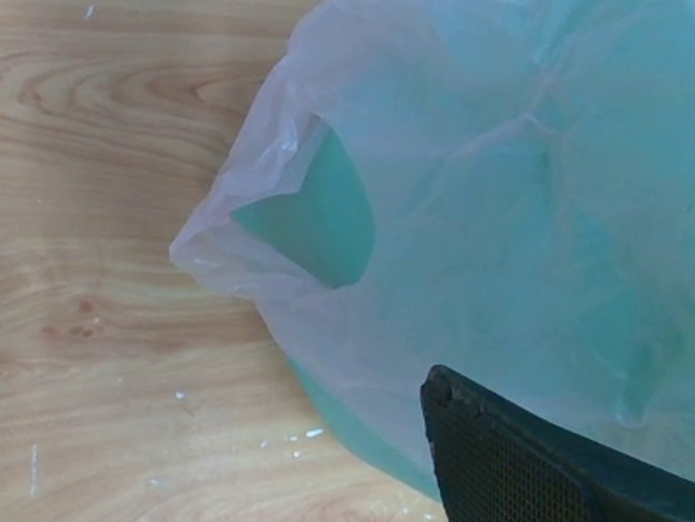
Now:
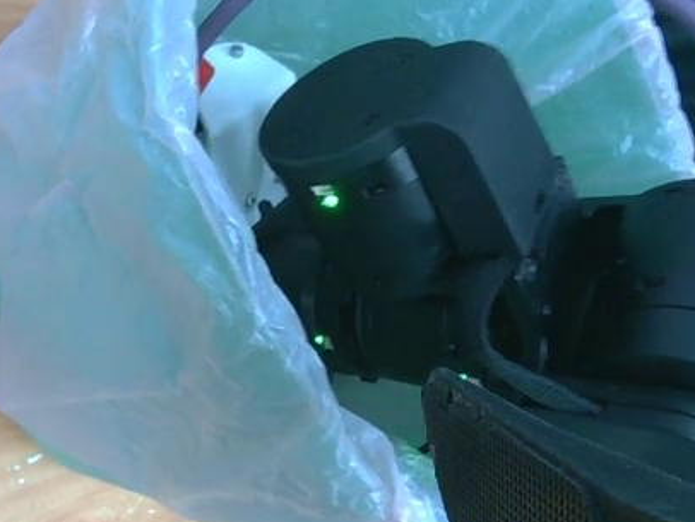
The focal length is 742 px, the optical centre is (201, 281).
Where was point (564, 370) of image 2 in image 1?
out of view
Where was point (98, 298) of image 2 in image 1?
[547, 285]
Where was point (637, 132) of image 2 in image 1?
out of view
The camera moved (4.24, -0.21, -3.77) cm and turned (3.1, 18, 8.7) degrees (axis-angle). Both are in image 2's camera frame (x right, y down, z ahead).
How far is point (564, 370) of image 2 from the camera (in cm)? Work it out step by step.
In image 1: out of view, so can't triangulate
Depth by eye ~ 20.7 cm
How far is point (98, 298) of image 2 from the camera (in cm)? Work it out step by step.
In image 1: (547, 285)
Lens distortion: small
Without the rotation = (547, 285) rotated by (-3.1, -18, -8.7) degrees = (293, 292)
Disparity in x = 293 - 98 = 195 px
Pixels from centre = 293 - 201 = 92 px
Depth = (focal length * move right - pixels from centre * move ahead) / disparity = (742 * 4.24 - 92 * (-3.77)) / 195 = (3146.08 - (-346.84)) / 195 = 3492.92 / 195 = 17.9 cm
